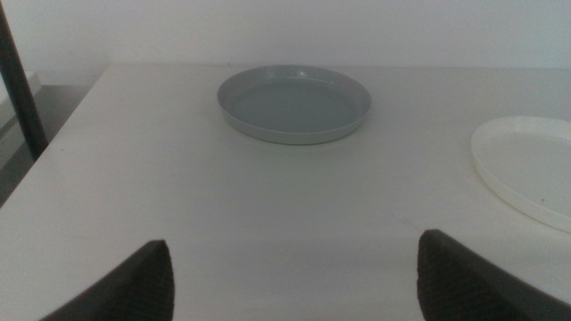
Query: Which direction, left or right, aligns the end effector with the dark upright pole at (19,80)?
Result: Should be left.
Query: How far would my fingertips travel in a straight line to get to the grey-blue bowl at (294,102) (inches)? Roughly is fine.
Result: Around 17 inches to the grey-blue bowl at (294,102).
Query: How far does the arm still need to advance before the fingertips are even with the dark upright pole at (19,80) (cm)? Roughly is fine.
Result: Around 28 centimeters to go.
